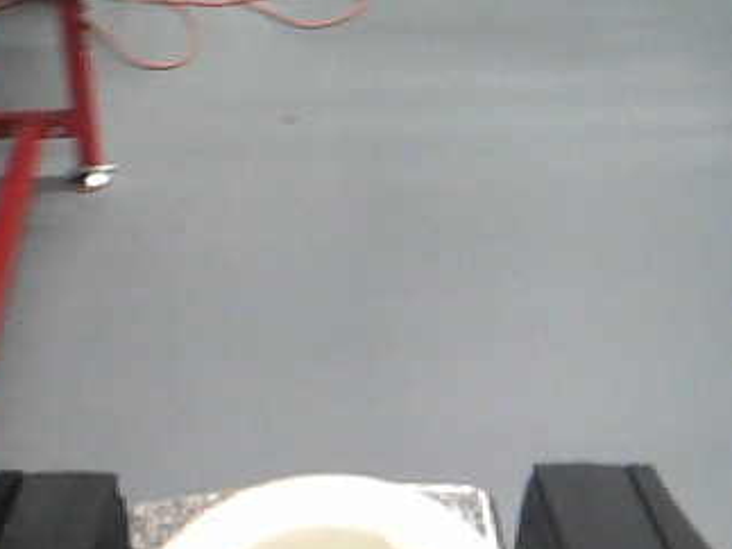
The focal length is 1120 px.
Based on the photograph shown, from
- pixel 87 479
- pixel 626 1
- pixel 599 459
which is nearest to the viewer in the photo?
pixel 87 479

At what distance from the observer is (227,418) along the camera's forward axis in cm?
167.2

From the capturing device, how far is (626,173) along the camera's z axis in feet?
7.167

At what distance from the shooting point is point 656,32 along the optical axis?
102.39 inches

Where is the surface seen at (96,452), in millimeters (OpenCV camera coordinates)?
(-378, 250, 1615)

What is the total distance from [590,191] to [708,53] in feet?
2.022

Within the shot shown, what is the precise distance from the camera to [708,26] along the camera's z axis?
263.9 centimetres

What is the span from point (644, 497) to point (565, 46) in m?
2.523

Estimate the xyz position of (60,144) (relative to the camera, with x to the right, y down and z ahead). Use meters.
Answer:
(-0.580, -0.247, 2.151)

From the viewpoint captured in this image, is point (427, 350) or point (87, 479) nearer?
point (87, 479)

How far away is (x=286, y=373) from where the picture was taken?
1.745m

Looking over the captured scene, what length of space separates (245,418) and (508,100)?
3.313 feet

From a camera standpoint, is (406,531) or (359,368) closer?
(406,531)

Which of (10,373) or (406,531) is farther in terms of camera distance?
(10,373)

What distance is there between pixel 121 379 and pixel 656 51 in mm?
1448

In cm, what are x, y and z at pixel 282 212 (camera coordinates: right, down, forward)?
(-15.0, -11.2, 204.9)

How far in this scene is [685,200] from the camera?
6.974 feet

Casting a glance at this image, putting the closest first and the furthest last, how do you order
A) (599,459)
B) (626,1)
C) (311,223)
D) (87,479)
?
(87,479)
(599,459)
(311,223)
(626,1)

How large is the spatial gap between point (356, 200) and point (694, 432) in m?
0.715

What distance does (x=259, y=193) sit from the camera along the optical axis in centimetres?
209.0

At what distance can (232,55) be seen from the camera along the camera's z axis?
8.117ft

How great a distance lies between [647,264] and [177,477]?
88.5 centimetres

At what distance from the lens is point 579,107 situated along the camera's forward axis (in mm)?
2355
